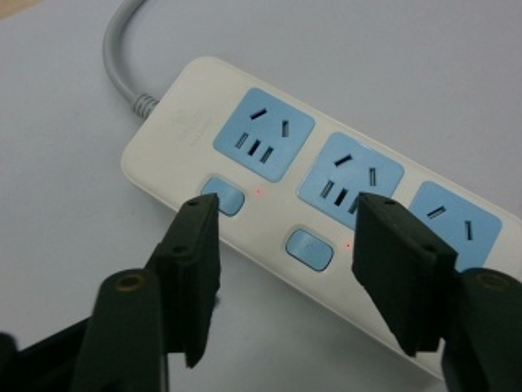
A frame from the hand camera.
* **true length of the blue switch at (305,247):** 17 millimeters
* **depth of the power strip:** 153 millimeters
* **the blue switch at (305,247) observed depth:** 140 millimeters
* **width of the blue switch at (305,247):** 11 millimeters
